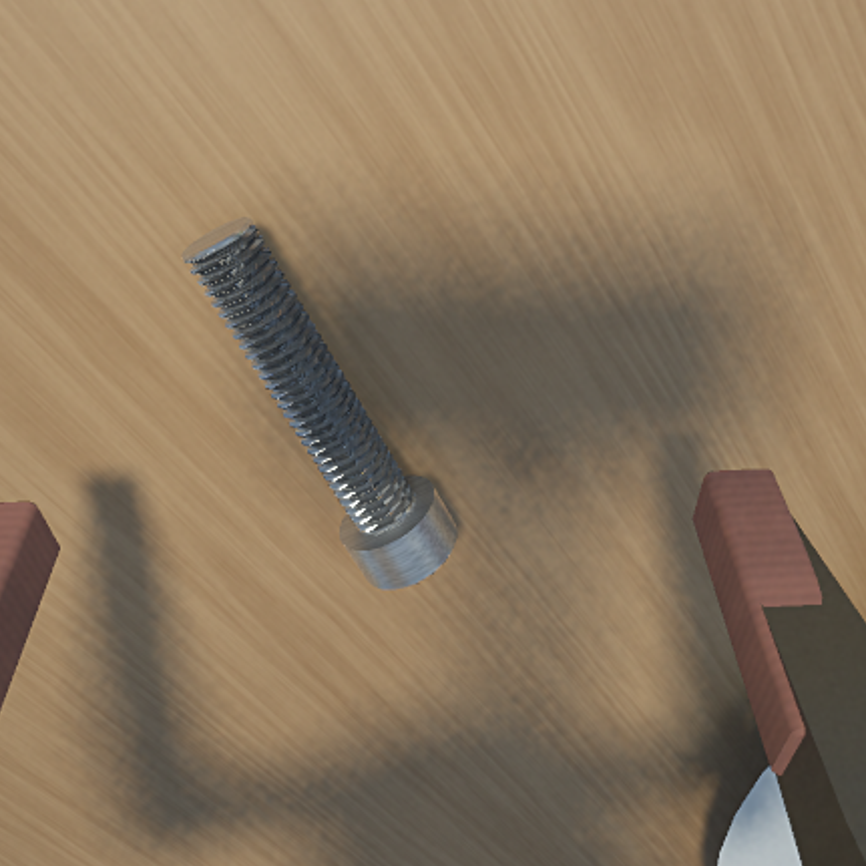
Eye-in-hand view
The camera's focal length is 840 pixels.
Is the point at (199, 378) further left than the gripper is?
yep
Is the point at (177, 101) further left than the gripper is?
yep
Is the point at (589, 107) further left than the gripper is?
nope
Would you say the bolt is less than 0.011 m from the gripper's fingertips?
nope
